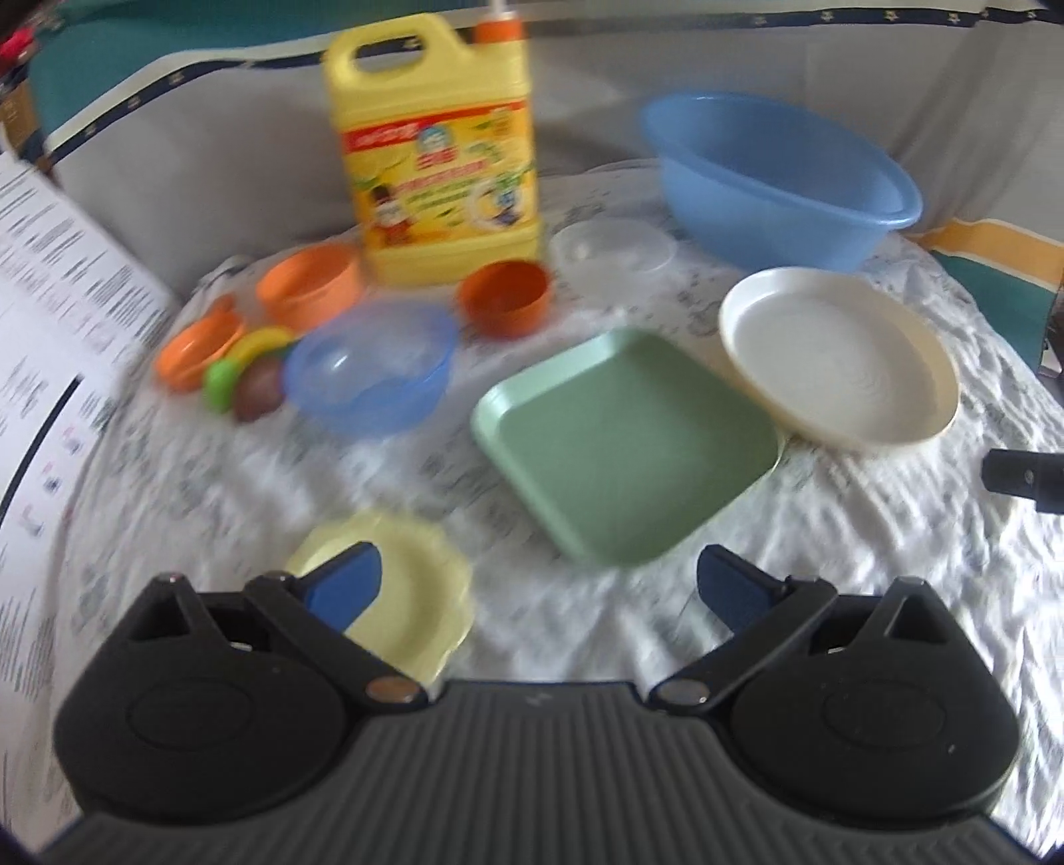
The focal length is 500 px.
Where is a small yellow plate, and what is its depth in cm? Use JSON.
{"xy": [405, 593], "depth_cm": 22.0}
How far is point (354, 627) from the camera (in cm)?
20.8
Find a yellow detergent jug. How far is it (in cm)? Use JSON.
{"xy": [438, 154], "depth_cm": 32.0}
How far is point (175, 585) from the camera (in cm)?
7.7
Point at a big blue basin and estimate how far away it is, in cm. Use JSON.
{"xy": [779, 177], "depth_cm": 46.5}
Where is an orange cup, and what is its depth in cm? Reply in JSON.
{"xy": [505, 297], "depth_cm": 35.1}
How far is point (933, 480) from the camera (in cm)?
23.0
